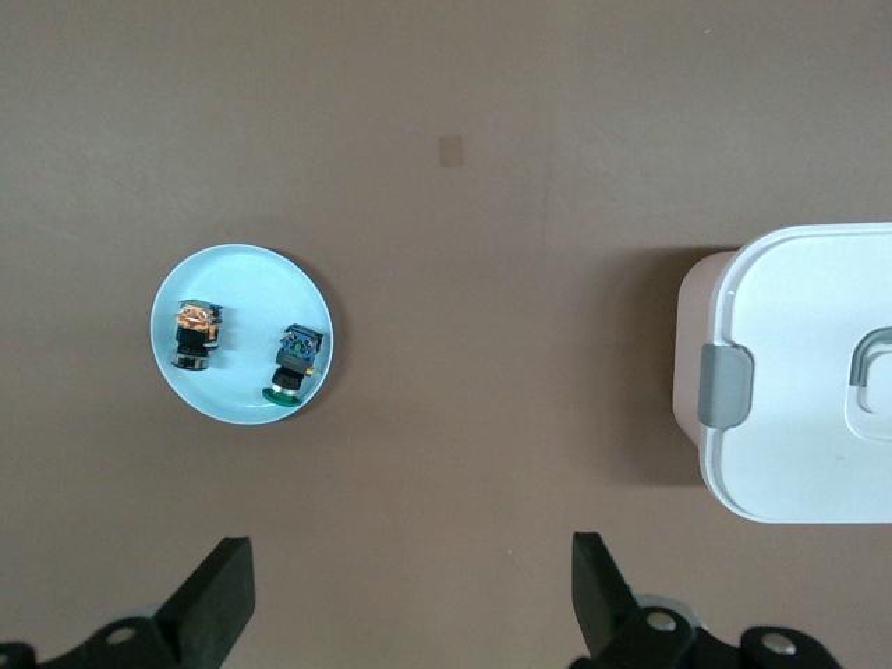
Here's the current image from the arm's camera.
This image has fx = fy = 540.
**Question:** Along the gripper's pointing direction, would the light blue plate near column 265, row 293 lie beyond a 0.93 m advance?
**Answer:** no

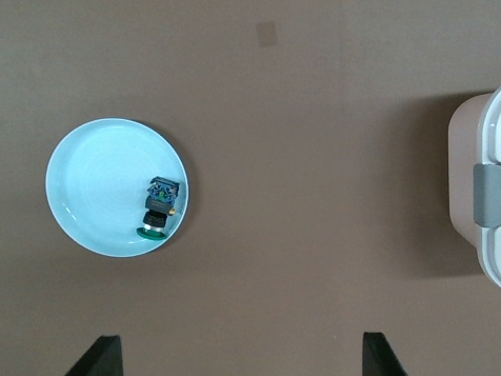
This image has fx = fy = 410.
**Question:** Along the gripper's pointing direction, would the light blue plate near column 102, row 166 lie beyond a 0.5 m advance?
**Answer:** no

